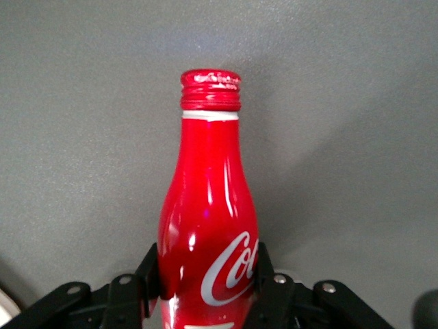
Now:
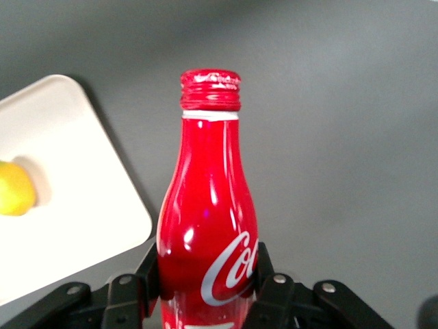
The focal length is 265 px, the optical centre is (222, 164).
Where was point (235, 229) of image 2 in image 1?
moved
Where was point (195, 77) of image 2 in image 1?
moved
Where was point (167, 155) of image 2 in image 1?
[0, 152]
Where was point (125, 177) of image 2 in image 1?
out of view
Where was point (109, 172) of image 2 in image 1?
out of view
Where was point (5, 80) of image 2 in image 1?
out of view
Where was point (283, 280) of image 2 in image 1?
on the gripper
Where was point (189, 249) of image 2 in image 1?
moved
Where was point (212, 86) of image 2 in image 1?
moved
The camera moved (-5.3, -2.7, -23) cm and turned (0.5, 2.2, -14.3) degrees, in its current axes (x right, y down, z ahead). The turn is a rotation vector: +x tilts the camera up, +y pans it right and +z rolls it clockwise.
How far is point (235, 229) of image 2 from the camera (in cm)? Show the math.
Same point in image 1: it moved, so can't triangulate
Estimated depth ≈ 10.9 cm
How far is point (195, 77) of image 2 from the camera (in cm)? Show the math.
Same point in image 1: it moved, so can't triangulate
Estimated depth ≈ 10.7 cm
